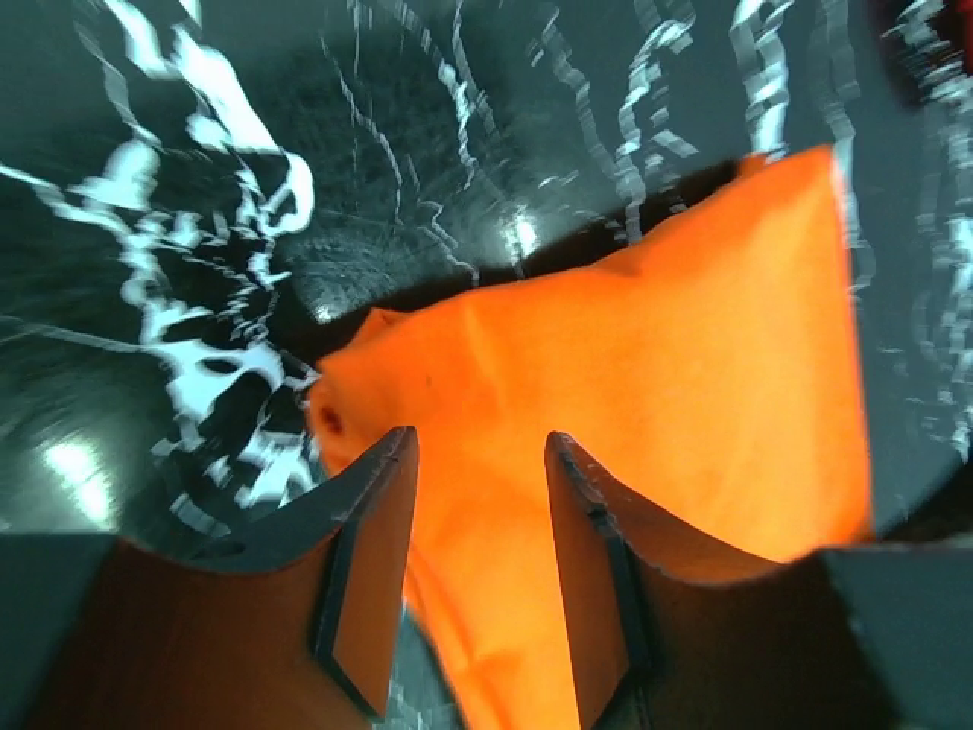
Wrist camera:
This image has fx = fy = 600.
1. Does the TCP fall short of the orange cloth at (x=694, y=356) after 20 millimetres along its heading? (yes/no)
Yes.
2. distance left right from fingers to the orange cloth? Answer in a sentence.
Measured left/right from the fingertips, the orange cloth sits 67 millimetres to the right.
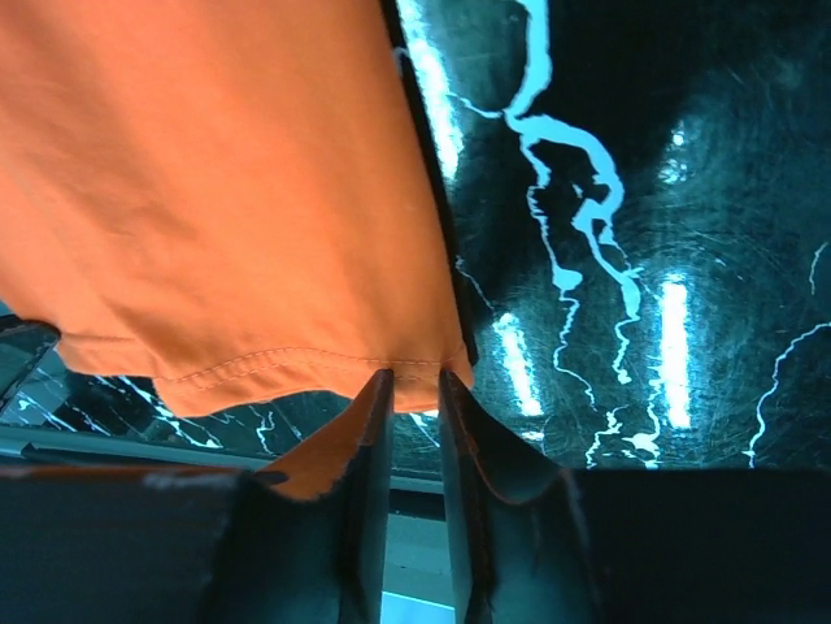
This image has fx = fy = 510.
3. Does the TCP fall short of the orange cloth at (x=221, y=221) after 70 millimetres along its heading? (yes/no)
No.
4. distance left right from fingers to the orange cloth? Answer in a sentence.
Measured left/right from the fingertips, the orange cloth sits 53 millimetres to the left.
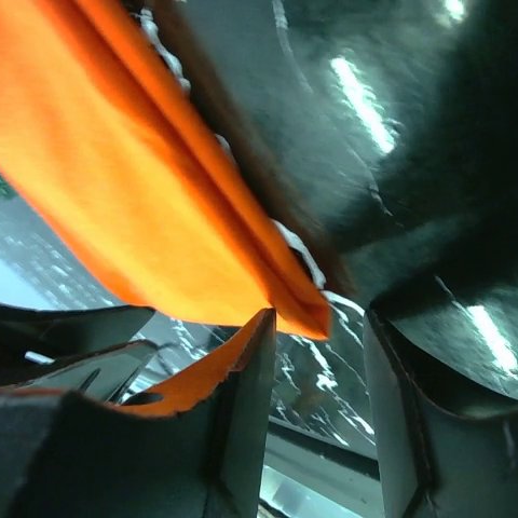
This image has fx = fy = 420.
5. Does the TCP fall short of the orange cloth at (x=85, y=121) after 28 millimetres along its heading? (yes/no)
Yes.
6. distance left right from fingers to the orange cloth? Answer in a sentence.
Measured left/right from the fingertips, the orange cloth sits 76 millimetres to the left.
